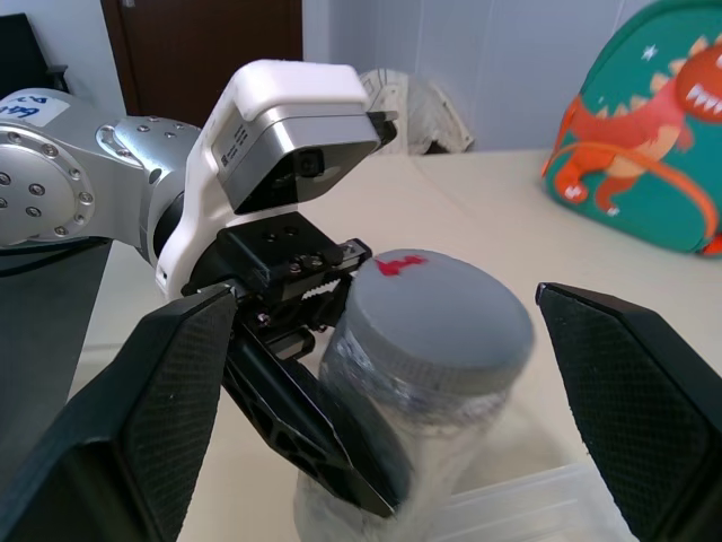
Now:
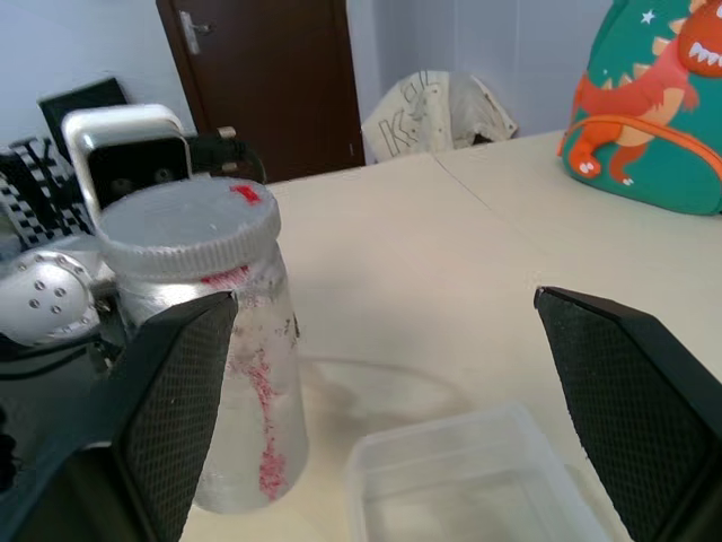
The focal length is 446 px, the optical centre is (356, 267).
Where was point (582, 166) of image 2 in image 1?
[568, 190]
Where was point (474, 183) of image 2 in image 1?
[457, 193]
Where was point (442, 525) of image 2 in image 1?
out of view
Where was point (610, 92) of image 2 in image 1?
[605, 120]
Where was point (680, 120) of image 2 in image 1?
[674, 158]
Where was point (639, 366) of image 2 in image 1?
on the gripper
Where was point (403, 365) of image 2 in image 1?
hidden
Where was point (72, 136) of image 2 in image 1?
moved
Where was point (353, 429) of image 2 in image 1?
hidden
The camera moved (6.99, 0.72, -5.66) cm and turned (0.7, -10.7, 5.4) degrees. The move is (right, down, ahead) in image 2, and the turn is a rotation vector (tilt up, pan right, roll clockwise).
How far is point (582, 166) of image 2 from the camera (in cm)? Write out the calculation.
In image 1: (568, 190)
Lens distortion: small
Without the rotation = (568, 190) rotated by (-0.7, 10.7, -5.4) degrees = (671, 161)
Parallax in x = 671 - 582 = 89 px
Pixels from centre = 671 - 356 = 315 px
Depth = (focal length * move right - pixels from centre * move ahead) / parallax = (446 * 6.99 - 315 * (-5.66)) / 89 = (3117.54 - (-1782.9)) / 89 = 4900.44 / 89 = 55.1 cm
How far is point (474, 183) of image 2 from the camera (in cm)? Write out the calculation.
In image 1: (457, 193)
Lens distortion: small
Without the rotation = (457, 193) rotated by (-0.7, 10.7, -5.4) degrees = (541, 180)
Parallax in x = 541 - 474 = 67 px
Pixels from centre = 541 - 356 = 185 px
Depth = (focal length * move right - pixels from centre * move ahead) / parallax = (446 * 6.99 - 185 * (-5.66)) / 67 = (3117.54 - (-1047.1)) / 67 = 4164.64 / 67 = 62.2 cm
